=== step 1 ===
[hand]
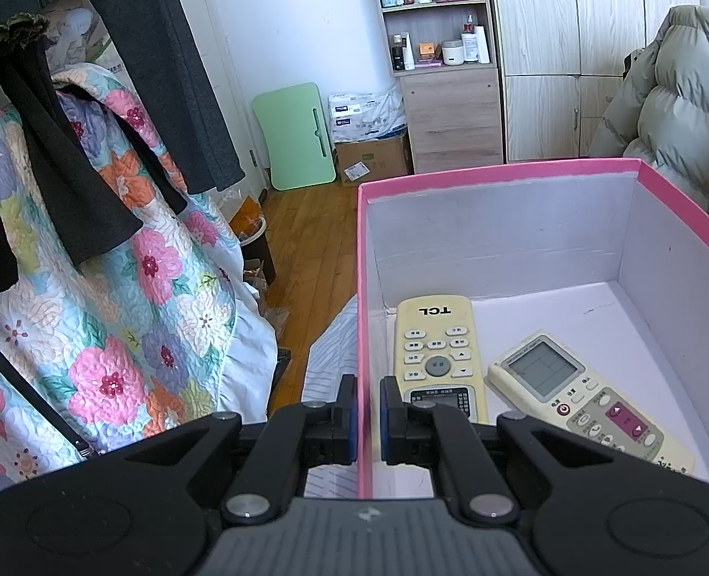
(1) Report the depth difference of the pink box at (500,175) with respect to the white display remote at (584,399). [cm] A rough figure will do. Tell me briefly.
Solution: Around 4 centimetres, I think.
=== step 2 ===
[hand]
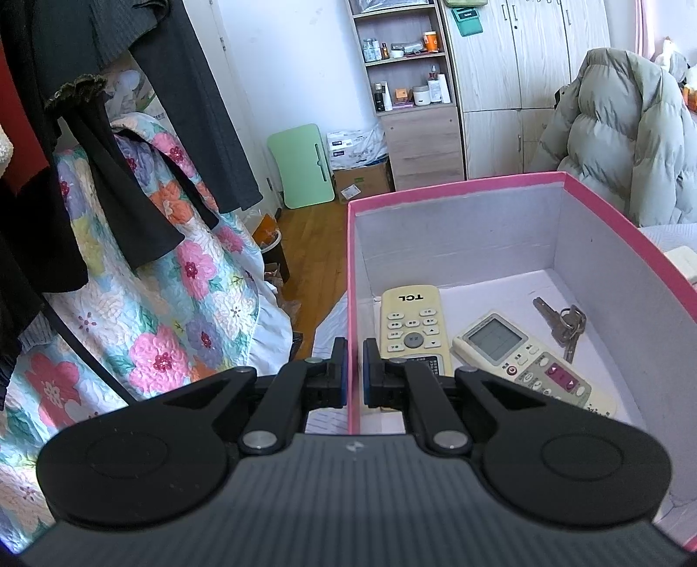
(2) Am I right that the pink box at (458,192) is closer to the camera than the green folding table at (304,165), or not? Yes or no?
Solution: Yes
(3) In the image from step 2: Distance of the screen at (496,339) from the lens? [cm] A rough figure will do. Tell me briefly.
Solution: The camera is 24 centimetres from the screen at (496,339).
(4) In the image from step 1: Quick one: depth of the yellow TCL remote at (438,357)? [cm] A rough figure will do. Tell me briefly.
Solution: I'd estimate 26 centimetres.
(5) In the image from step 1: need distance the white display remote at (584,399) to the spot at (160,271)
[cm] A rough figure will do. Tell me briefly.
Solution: Somewhere around 87 centimetres.
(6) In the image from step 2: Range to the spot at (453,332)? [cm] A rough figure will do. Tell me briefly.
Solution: About 27 centimetres from the camera.
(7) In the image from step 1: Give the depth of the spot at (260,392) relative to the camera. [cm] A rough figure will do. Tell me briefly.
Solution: It's about 104 centimetres away.
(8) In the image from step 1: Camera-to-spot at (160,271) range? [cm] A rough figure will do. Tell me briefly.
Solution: Depth: 86 centimetres.
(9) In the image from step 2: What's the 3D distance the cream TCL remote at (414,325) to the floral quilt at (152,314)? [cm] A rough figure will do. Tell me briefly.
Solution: Best guess: 55 centimetres.
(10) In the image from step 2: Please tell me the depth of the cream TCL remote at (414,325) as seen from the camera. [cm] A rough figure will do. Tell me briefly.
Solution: 27 centimetres from the camera.
